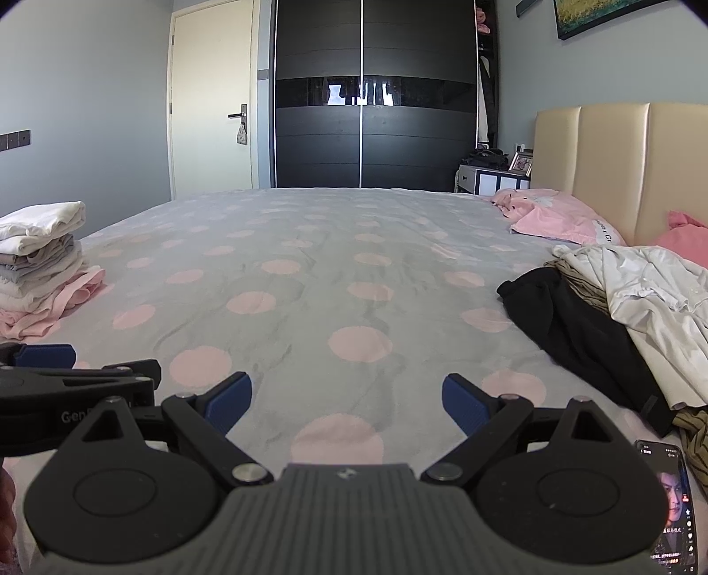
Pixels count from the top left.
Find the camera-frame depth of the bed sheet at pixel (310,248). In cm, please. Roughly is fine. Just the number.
70
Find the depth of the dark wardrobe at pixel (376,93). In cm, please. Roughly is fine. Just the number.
218
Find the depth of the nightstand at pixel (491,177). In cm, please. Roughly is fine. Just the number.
167
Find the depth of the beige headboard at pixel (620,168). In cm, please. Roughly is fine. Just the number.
82
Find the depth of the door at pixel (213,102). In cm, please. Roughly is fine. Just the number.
223
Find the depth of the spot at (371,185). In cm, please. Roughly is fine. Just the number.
248
